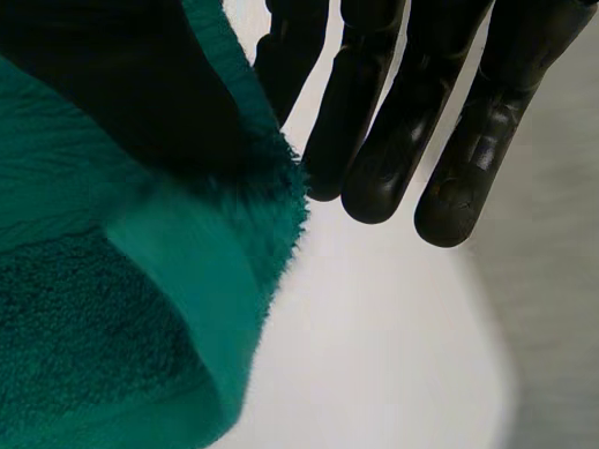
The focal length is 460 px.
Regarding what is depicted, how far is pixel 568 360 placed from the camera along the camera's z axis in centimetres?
58.0

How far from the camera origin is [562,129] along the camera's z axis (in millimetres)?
525

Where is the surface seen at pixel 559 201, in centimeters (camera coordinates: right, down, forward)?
(31.5, -2.8, 54.4)

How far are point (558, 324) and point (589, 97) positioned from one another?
0.28m

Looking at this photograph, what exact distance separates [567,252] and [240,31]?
0.46 m

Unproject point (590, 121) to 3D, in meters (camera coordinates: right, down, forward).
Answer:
(0.330, -0.116, 0.508)

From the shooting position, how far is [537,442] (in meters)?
0.62

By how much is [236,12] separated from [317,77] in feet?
0.40

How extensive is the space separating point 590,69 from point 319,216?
0.36 m

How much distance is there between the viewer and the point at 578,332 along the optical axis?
56.5 centimetres

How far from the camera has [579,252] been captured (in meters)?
0.55

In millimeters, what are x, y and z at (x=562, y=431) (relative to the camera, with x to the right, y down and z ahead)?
(359, 282, 603)

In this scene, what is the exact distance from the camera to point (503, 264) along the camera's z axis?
23.46 inches

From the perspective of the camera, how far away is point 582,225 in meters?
0.54

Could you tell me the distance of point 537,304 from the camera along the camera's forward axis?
0.58 metres

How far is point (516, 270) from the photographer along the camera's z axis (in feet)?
1.93
